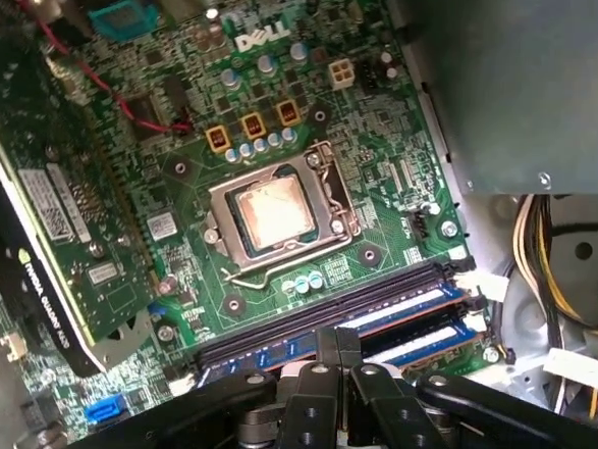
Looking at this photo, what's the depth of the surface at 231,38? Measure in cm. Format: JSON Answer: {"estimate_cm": 20.1}
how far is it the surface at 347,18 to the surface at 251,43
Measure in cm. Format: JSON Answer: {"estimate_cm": 5.0}
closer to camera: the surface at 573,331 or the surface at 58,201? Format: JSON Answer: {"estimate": "surface at 58,201"}
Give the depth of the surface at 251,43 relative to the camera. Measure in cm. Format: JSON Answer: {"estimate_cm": 20.1}
